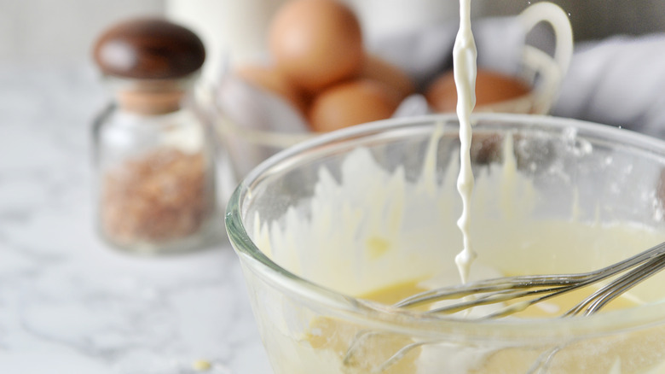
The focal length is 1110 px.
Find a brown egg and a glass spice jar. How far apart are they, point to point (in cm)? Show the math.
Brown egg: at (483, 90), depth ≈ 57.3 cm
Glass spice jar: at (153, 140), depth ≈ 54.0 cm
Offset in the image plane ≈ 16.7 cm
Depth offset = 57.3 - 54.0 = 3.3 cm
Total distance = sqrt(offset in the image plane^2 + depth offset^2) = sqrt(16.7^2 + 3.3^2) = 17.0 cm
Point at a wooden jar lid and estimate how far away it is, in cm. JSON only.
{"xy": [148, 50], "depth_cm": 51.0}
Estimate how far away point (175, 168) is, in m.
0.53
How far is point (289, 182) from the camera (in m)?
0.41
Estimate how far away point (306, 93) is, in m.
0.60
